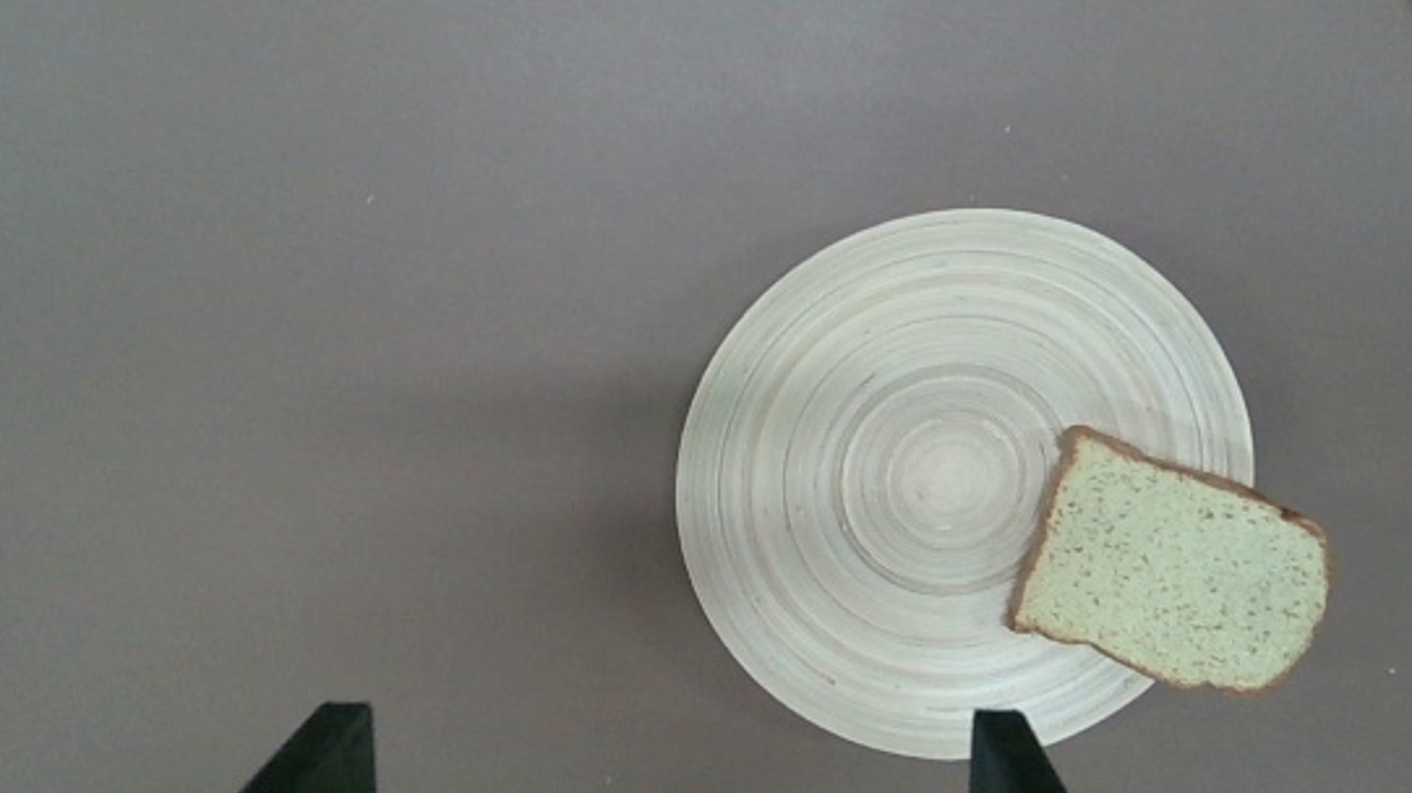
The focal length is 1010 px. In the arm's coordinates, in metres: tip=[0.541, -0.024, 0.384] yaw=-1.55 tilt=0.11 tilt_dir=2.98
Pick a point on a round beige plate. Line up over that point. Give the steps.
Round beige plate: at (880, 413)
Spot straight below the gripper: (735, 327)
Gap right in the picture ≈ 0.076 m
Gap up in the picture ≈ -0.052 m
Picture right, in the arm's axes = (cos(yaw), sin(yaw)) = (cos(-1.55), sin(-1.55)) = (0.021, -1.000)
Picture up, in the arm's axes = (-sin(yaw), cos(yaw)) = (1.000, 0.021)
Move = gap right × picture right + gap up × picture up = 0.076 × (0.021, -1.000) + (-0.052) × (1.000, 0.021) = (-0.050, -0.077) m
Target = tip + move = (0.541, -0.024) + (-0.050, -0.077) = (0.491, -0.101) m
Length of the move = √((-0.050)² + (-0.077)²) = 0.092 m
Lined up already (within 0.02 m)? 0.092 ≥ 0.02, so no
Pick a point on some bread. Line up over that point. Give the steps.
Bread: at (1165, 567)
Spot straight below the gripper: (735, 327)
Gap right in the picture ≈ 0.216 m
Gap up in the picture ≈ -0.124 m
Picture right, in the arm's axes = (cos(yaw), sin(yaw)) = (cos(-1.55), sin(-1.55)) = (0.021, -1.000)
Picture up, in the arm's axes = (-sin(yaw), cos(yaw)) = (1.000, 0.021)
Move = gap right × picture right + gap up × picture up = 0.216 × (0.021, -1.000) + (-0.124) × (1.000, 0.021) = (-0.119, -0.219) m
Target = tip + move = (0.541, -0.024) + (-0.119, -0.219) = (0.422, -0.243) m
Length of the move = √((-0.119)² + (-0.219)²) = 0.249 m
Lined up already (within 0.02 m)? 0.249 ≥ 0.02, so no
